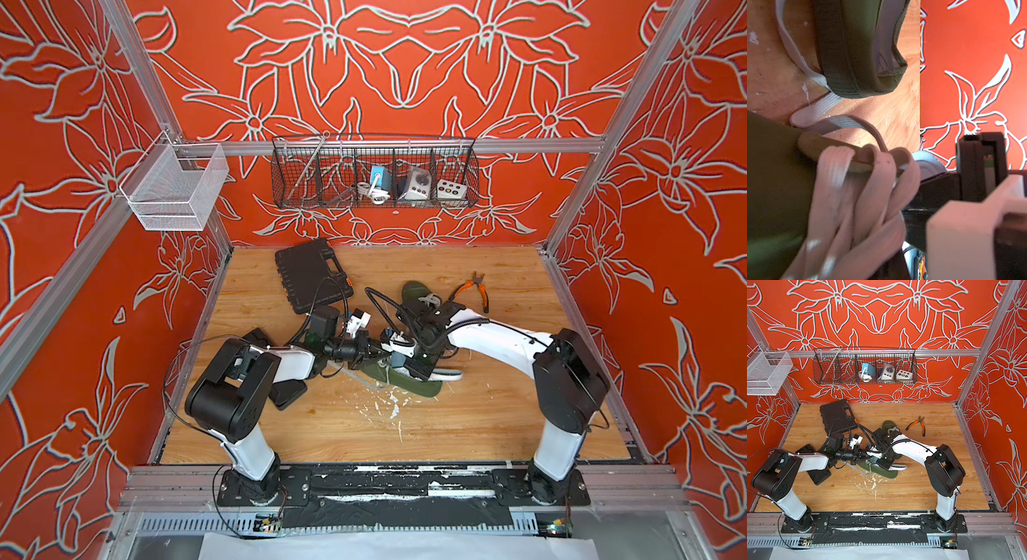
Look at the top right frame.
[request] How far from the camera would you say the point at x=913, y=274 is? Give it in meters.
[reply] 0.596 m
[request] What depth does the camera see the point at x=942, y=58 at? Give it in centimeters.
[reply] 64.7 cm
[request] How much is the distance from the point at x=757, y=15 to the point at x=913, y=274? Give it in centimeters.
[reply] 63.0 cm
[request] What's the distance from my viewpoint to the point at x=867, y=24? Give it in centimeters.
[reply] 14.8 cm
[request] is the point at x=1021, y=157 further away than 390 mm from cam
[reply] yes
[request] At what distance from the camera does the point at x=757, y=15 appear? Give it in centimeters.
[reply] 12.6 cm
